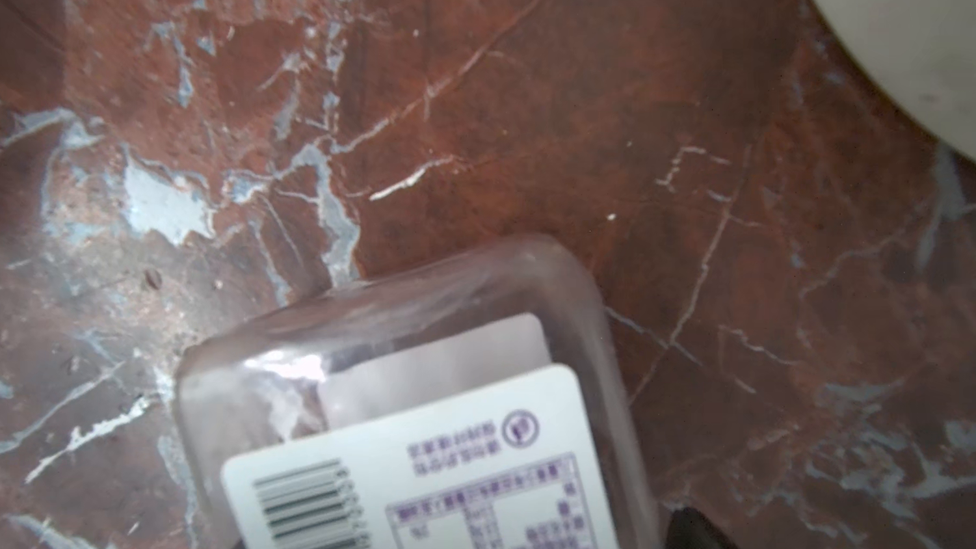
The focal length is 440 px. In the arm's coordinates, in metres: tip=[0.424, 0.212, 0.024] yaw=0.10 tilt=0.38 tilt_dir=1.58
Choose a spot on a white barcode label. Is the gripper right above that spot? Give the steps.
White barcode label: pixel (426, 525)
Spot straight below the gripper: (469, 492)
Gap right in the image: about -0.008 m
Gap up in the image: about 0.021 m (measured in the arm's xy plane; from this camera angle, the point appears below the landing spot)
Image right, in the arm's axes = (cos(yaw), sin(yaw)) = (cos(0.10), sin(0.10)) = (0.995, 0.100)
Image up, in the arm's axes = (-sin(yaw), cos(yaw)) = (-0.100, 0.995)
Move = gap right * image right + gap up * image up = -0.008 * (0.995, 0.100) + 0.021 * (-0.100, 0.995) = (-0.010, 0.020) m
Goal = tip + move = (0.424, 0.212) + (-0.010, 0.020) = (0.414, 0.232) m
Length of the move = sqrt((-0.010)^2 + 0.020^2) = 0.022 m
Lined up (within 0.02 m)? 0.022 >= 0.02, so no
